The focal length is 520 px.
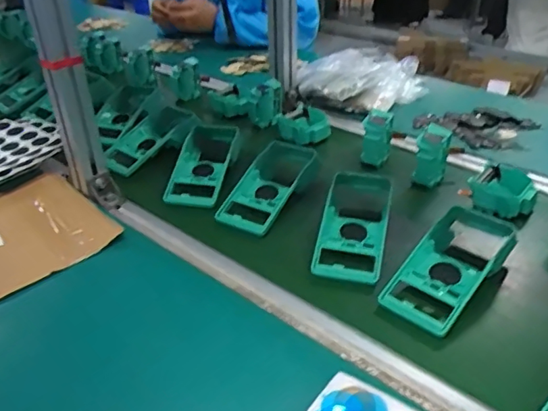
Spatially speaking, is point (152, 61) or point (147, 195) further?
point (152, 61)

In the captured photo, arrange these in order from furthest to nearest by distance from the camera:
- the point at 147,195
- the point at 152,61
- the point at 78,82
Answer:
the point at 152,61
the point at 147,195
the point at 78,82

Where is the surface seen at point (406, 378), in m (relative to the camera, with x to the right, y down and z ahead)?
(0.127, 0.167, 0.510)

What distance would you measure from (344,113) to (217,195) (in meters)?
0.393

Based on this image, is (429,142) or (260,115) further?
(260,115)

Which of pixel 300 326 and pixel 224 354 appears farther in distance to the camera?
pixel 224 354

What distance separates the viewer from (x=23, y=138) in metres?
0.872

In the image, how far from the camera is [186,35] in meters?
1.502

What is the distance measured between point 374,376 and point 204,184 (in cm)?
40.4

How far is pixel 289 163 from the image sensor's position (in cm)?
82.1

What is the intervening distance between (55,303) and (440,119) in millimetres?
737

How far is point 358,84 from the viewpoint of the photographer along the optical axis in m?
1.014

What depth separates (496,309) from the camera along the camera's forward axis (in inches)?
24.41

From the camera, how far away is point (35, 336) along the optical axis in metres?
0.662

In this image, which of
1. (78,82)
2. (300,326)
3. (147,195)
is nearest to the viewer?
(300,326)

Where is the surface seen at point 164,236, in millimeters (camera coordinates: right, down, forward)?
(-149, 42, 706)

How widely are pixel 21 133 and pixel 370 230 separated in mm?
617

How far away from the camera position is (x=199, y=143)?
0.898m

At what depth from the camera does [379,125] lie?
0.856 m

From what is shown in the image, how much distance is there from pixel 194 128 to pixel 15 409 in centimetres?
49.8

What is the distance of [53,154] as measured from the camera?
0.842m

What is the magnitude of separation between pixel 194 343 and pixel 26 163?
394 millimetres

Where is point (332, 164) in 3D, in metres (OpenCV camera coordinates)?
(0.102, -0.072, 0.927)
